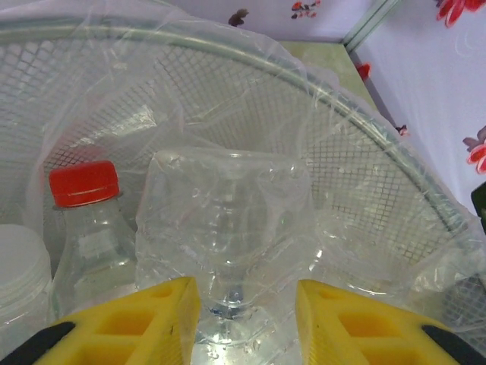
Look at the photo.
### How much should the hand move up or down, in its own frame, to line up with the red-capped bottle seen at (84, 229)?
2.3 centimeters down

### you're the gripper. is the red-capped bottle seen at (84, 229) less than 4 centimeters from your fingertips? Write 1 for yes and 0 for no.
0

